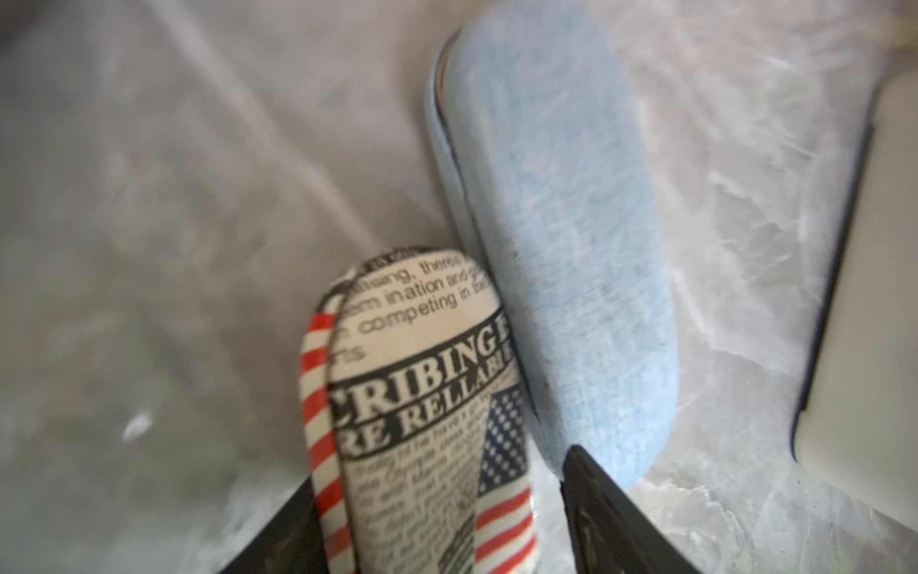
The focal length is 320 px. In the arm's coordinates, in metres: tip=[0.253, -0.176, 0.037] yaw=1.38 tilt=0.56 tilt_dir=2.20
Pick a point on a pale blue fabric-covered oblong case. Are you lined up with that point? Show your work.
Pale blue fabric-covered oblong case: pixel (530, 120)
Where the gripper would land: (428, 424)
Gap right in the picture ≈ 0.019 m
Gap up in the picture ≈ 0.093 m
Picture right, in the arm's axes = (cos(yaw), sin(yaw)) = (cos(1.38), sin(1.38)) = (0.190, 0.982)
Picture up, in the arm's axes = (-sin(yaw), cos(yaw)) = (-0.982, 0.190)
Move = gap right × picture right + gap up × picture up = 0.019 × (0.190, 0.982) + 0.093 × (-0.982, 0.190) = (-0.088, 0.036) m
New position = tip + move = (0.253, -0.176) + (-0.088, 0.036) = (0.165, -0.140) m
Distance to move = √((-0.088)² + 0.036²) = 0.095 m
Lined up (within 0.02 m)? 0.095 ≥ 0.02, so no
